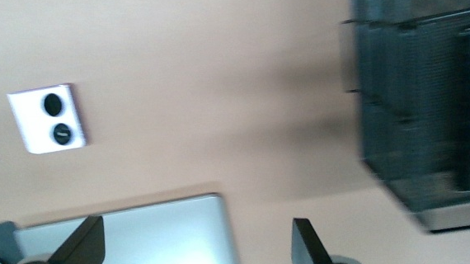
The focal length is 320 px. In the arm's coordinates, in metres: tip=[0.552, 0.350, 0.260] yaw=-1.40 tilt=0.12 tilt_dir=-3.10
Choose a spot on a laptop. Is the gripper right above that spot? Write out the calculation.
Laptop: at (171, 256)
Spot straight below the gripper: (215, 107)
Gap right in the image ≈ -0.067 m
Gap up in the image ≈ -0.226 m
Image right, in the arm's axes = (cos(yaw), sin(yaw)) = (cos(-1.40), sin(-1.40)) = (0.170, -0.985)
Image up, in the arm's axes = (-sin(yaw), cos(yaw)) = (0.985, 0.170)
Move = gap right × image right + gap up × image up = -0.067 × (0.170, -0.985) + (-0.226) × (0.985, 0.170) = (-0.234, 0.028) m
Goal = tip + move = (0.552, 0.350) + (-0.234, 0.028) = (0.318, 0.378) m
Length of the move = √((-0.234)² + 0.028²) = 0.236 m
Lined up (within 0.02 m)? 0.236 ≥ 0.02, so no
